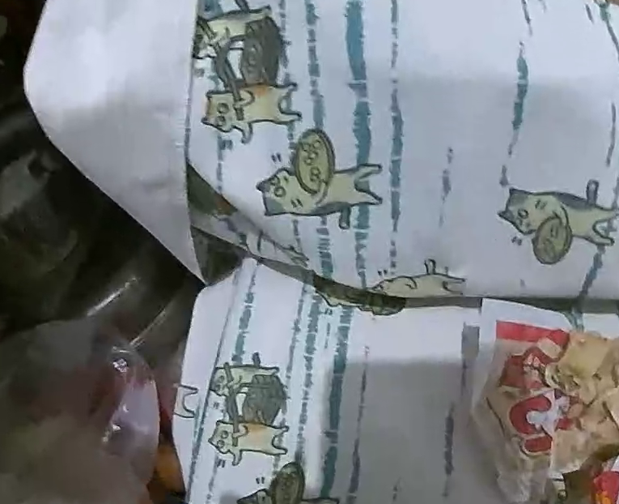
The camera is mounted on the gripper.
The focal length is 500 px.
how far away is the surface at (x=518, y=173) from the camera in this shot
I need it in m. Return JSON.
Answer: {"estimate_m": 0.191}
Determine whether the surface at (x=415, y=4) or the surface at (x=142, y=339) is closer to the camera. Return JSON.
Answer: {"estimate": "surface at (x=415, y=4)"}
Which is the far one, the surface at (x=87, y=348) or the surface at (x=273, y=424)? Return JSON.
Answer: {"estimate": "surface at (x=87, y=348)"}
